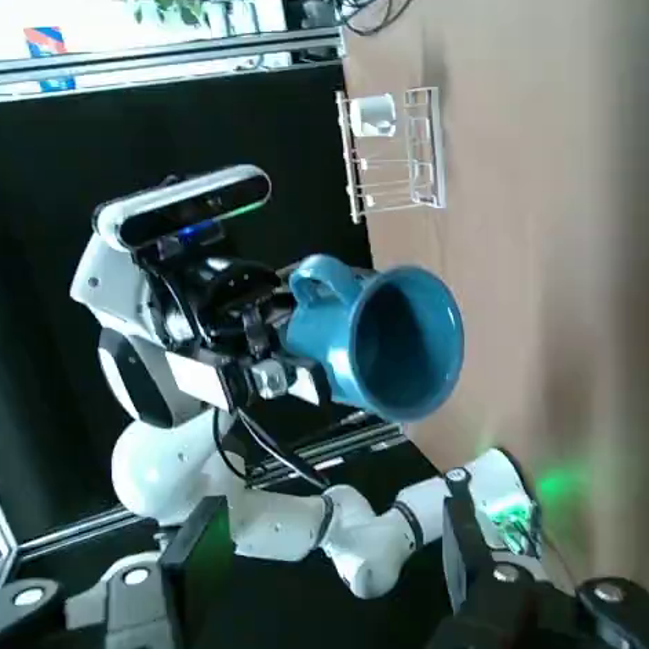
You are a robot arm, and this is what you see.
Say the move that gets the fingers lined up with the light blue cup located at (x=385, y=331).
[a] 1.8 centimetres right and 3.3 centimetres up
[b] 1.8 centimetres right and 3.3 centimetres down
a
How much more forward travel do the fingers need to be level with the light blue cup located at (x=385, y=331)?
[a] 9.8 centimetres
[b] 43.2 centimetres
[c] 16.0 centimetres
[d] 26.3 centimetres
c
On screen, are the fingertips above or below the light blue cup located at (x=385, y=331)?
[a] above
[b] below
b
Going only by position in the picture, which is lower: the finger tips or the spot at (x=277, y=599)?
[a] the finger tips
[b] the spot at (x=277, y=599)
b
